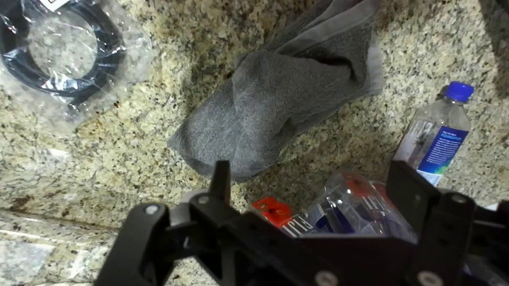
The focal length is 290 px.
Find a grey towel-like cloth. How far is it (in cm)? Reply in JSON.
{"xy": [313, 70], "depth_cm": 32.1}
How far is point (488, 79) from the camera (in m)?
0.446
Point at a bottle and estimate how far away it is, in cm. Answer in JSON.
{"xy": [439, 128], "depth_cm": 41.0}
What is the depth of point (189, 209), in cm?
11.1
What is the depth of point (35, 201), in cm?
38.7
